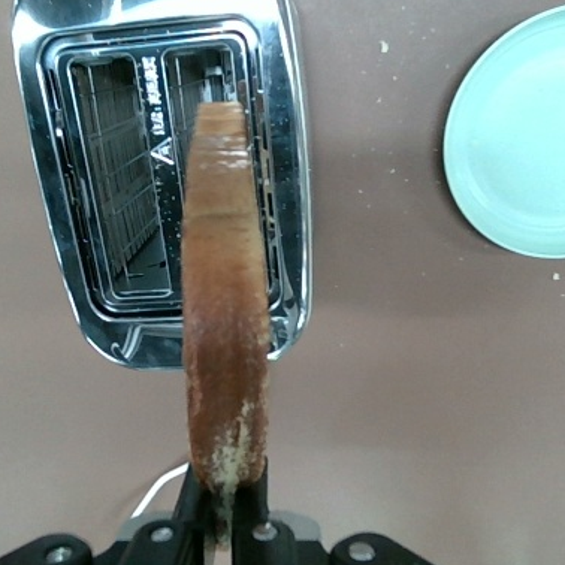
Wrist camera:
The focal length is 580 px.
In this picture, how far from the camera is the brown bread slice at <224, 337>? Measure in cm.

12.3 cm

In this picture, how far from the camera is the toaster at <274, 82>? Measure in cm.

30.2 cm

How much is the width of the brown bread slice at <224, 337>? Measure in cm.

1.8 cm

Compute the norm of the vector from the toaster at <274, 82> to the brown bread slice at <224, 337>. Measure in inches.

8.3 in

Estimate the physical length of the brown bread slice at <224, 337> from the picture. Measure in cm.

11.3 cm

